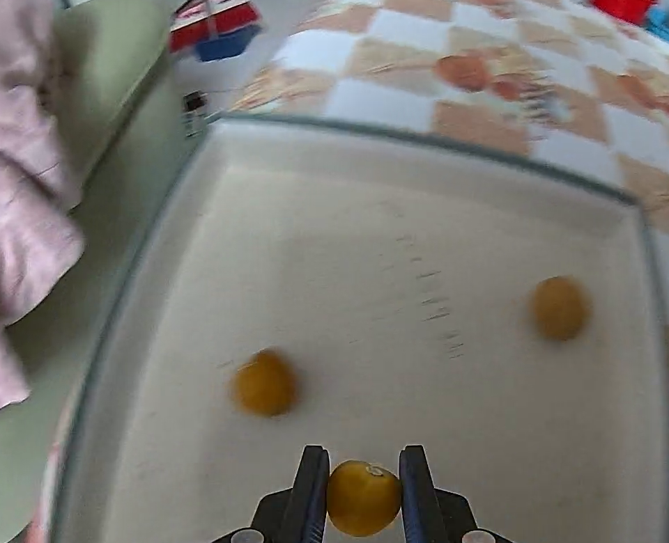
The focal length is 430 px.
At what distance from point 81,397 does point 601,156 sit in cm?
30.9

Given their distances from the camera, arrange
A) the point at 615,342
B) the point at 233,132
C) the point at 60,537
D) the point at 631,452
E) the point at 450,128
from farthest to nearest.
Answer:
1. the point at 450,128
2. the point at 233,132
3. the point at 615,342
4. the point at 631,452
5. the point at 60,537

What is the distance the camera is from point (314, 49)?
0.289 meters

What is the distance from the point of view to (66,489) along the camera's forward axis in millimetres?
116

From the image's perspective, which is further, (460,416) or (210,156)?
(210,156)

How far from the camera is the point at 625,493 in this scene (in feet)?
0.418

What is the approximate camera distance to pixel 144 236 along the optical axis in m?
0.168

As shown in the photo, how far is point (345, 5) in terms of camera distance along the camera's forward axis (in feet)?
1.100

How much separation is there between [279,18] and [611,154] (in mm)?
1638

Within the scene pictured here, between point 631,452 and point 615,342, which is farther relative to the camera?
point 615,342

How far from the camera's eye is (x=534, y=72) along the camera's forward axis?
11.39 inches

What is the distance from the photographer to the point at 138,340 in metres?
0.165

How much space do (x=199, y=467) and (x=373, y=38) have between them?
311mm

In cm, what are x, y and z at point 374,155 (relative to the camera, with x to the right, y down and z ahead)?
(1.8, -5.4, 19.4)

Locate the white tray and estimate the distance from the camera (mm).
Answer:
(194, 200), 204 mm

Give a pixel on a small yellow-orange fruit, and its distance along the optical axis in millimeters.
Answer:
(364, 498), 100 millimeters

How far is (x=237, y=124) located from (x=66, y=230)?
0.935 feet

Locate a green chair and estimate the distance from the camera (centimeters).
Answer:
(117,82), 53.8 centimeters

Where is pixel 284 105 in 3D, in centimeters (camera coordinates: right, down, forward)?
(-3.1, -10.2, 24.8)

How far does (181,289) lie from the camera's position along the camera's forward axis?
0.582 ft
